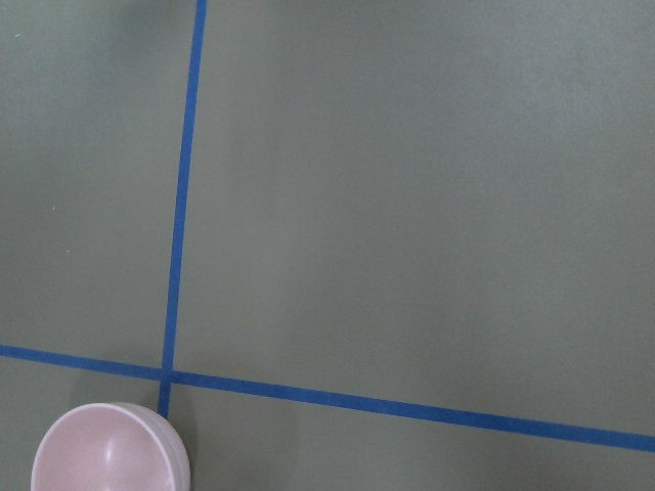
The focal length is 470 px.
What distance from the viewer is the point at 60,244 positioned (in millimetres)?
424

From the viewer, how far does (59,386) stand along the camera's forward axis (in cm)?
41.1

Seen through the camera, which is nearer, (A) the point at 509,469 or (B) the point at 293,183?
(A) the point at 509,469

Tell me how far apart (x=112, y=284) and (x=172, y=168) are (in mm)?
113

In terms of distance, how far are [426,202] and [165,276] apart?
22.2cm

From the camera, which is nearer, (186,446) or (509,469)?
(509,469)

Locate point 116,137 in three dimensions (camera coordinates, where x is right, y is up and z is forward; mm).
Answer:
(-188, 95, 419)

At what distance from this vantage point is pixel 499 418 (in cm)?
32.3

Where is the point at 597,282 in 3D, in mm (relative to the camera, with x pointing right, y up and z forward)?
(180, -26, 316)

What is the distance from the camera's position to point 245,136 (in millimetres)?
388

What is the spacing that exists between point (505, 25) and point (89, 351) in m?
0.425

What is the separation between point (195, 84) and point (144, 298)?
0.187 metres

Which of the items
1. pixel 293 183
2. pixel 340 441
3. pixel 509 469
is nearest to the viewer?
pixel 509 469

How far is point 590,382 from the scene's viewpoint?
0.312 m

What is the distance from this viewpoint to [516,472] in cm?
31.8

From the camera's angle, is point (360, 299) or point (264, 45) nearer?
point (360, 299)

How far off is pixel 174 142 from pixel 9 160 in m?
0.177

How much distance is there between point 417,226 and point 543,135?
108 mm

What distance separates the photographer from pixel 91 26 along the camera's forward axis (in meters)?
0.437

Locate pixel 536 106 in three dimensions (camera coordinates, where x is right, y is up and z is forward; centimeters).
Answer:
(14.8, 9.7, 33.5)

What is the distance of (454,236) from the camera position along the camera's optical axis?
1.118ft

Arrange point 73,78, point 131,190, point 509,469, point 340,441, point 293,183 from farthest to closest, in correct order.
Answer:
1. point 73,78
2. point 131,190
3. point 293,183
4. point 340,441
5. point 509,469

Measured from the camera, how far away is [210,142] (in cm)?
39.6
